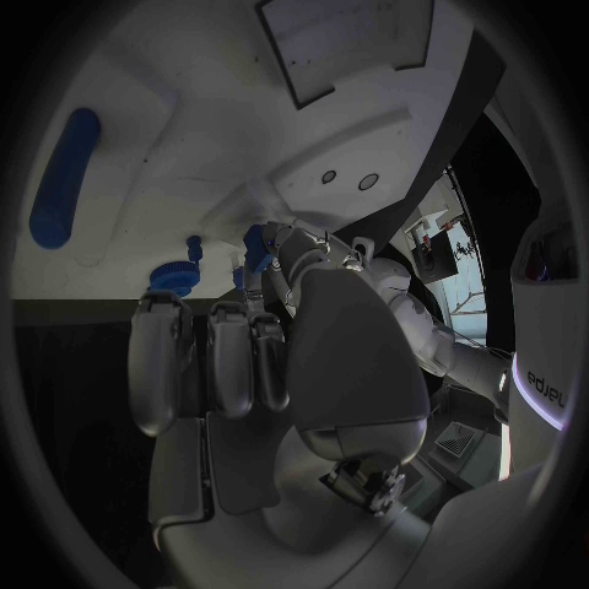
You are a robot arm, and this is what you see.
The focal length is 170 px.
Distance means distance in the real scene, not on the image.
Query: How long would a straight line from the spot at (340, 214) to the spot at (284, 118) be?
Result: 13.3 centimeters
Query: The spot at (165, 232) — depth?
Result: 10.7 centimeters
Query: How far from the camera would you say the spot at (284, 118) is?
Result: 7.1 centimeters
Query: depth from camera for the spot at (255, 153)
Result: 8.7 centimeters
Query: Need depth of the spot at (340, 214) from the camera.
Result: 18.7 centimeters
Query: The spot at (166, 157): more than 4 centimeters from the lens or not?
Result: yes
